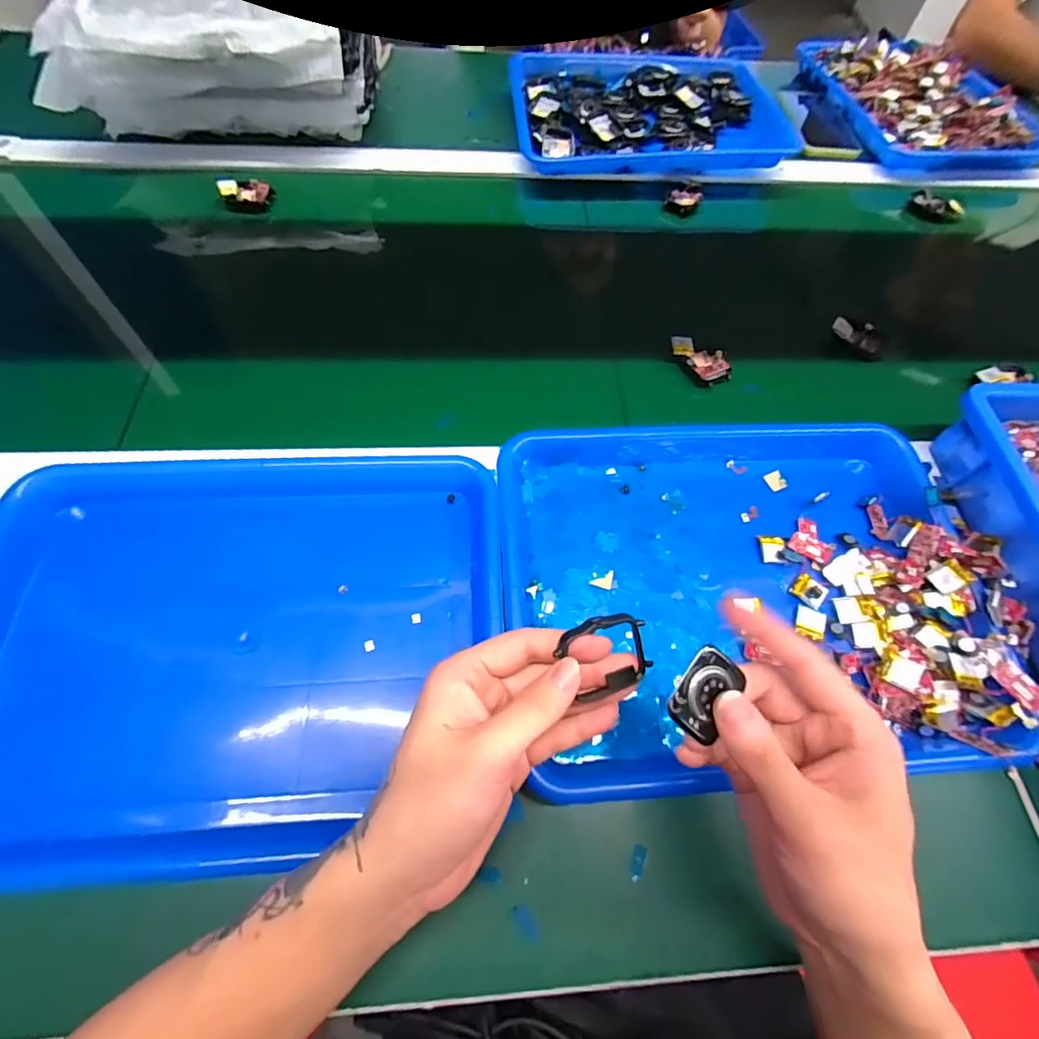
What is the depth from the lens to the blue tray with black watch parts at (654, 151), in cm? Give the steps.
Edge pixels: (513, 116), (787, 116)
Real span across the view ≈ 34.3 cm
Span in pixels = 787 - 513 = 274 px
Focal length ≈ 500 px
Depth = focal length × real span / span in pixels = 500 × 34.3 / 274 = 62.6 cm
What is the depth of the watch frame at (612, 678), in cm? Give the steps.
Edge pixels: (555, 658), (644, 622)
Real span across the view ≈ 4.8 cm
Span in pixels = √((644 - 555)² + (658 - 622)²) = 96 px
Depth = focal length × real span / span in pixels = 500 × 4.8 / 96 = 25.0 cm
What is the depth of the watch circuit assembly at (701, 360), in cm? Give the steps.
Edge pixels: (671, 351), (731, 375)
Real span across the view ≈ 6.0 cm
Span in pixels = √((731 - 671)² + (375 - 351)²) = 65 px
Depth = focal length × real span / span in pixels = 500 × 6.0 / 65 = 46.2 cm
